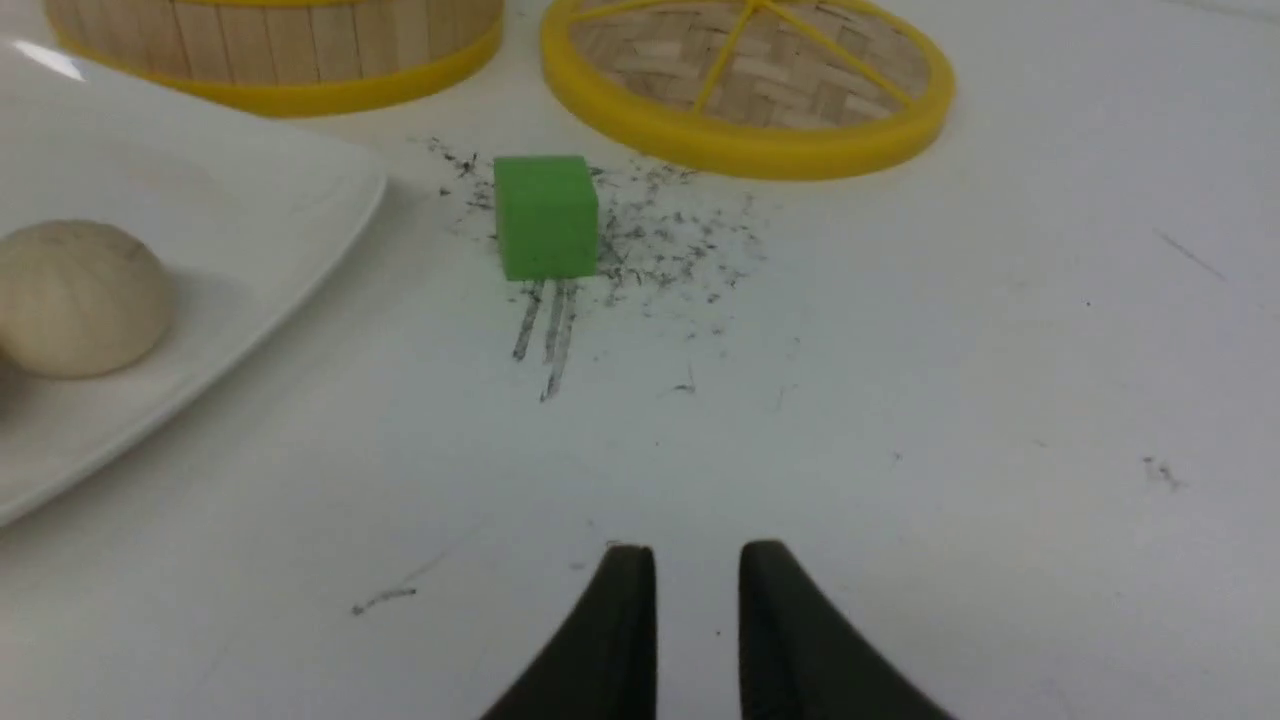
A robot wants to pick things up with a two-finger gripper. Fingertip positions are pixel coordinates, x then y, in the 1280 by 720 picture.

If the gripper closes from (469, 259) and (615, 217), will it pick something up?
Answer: Yes

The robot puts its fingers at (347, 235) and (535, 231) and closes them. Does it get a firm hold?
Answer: No

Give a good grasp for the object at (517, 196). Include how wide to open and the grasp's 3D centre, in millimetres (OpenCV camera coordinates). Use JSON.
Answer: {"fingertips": [[471, 239], [616, 231]], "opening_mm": 56, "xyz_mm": [-44, -55, 354]}

